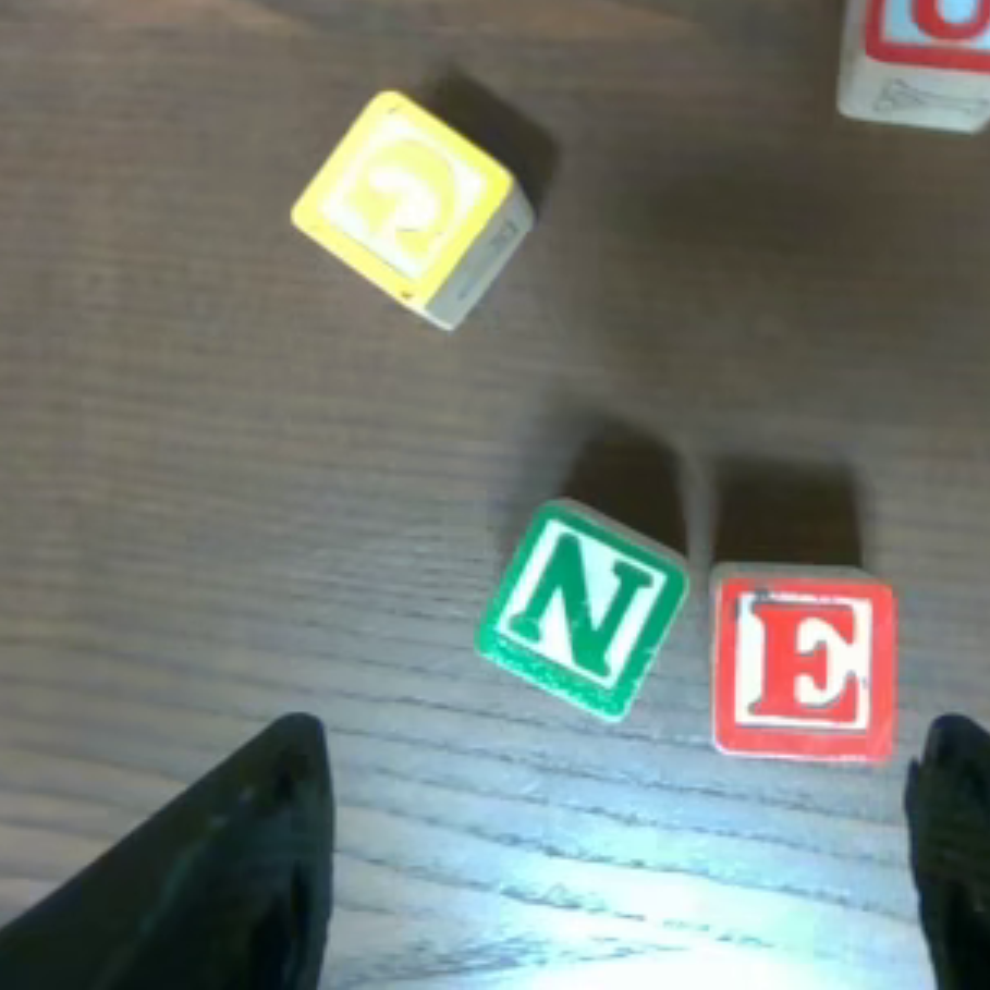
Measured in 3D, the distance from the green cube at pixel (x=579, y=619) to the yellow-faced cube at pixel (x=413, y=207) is 0.08 meters.
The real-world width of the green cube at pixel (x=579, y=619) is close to 0.03 meters.
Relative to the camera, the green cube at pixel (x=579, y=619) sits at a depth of 0.18 meters.
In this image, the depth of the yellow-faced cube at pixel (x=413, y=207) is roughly 0.19 meters.
